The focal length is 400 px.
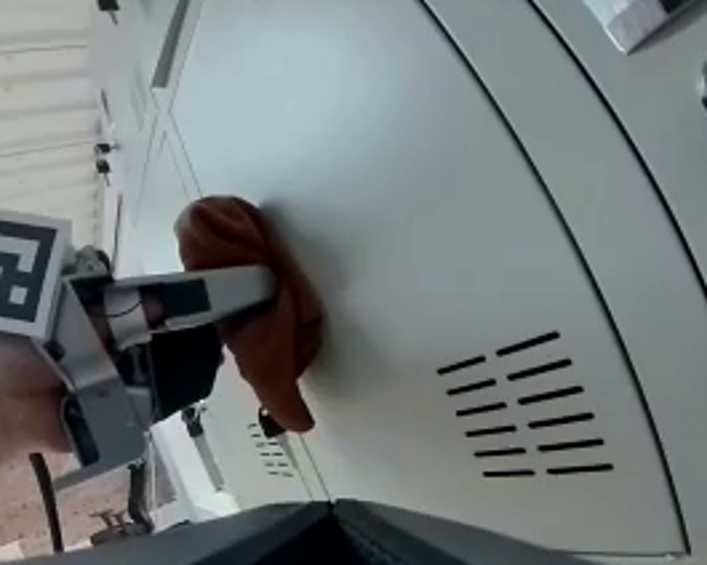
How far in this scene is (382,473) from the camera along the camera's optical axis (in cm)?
24.1

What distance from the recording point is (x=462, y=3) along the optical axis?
13.2 centimetres

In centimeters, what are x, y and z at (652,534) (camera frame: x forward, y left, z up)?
(11.8, -11.4, -9.3)

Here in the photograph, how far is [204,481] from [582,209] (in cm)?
388.5

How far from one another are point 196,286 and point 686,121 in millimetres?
238

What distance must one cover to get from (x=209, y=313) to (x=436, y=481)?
16.4cm

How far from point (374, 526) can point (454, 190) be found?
0.12 m

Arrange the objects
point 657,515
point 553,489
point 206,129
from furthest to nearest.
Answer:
1. point 206,129
2. point 553,489
3. point 657,515

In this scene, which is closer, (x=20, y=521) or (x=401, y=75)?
(x=401, y=75)

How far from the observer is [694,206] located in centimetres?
9.6

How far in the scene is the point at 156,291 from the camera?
0.22 meters

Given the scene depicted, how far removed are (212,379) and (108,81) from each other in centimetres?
57.1

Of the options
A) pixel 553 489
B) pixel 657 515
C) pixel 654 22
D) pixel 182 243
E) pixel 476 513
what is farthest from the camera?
pixel 182 243

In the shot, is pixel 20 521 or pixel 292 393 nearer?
pixel 292 393

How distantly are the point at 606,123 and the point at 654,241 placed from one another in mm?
38

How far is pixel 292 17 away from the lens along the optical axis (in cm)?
20.2

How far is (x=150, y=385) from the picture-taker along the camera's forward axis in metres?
0.23

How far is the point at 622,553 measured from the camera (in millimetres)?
127

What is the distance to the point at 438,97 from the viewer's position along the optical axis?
0.15 m

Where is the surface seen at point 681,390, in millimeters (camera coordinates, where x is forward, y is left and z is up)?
(107, -104, -32)

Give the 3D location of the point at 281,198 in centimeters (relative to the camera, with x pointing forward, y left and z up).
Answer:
(25.3, 4.6, 5.4)

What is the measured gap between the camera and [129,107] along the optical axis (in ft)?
1.58

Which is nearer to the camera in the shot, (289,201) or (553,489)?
(553,489)
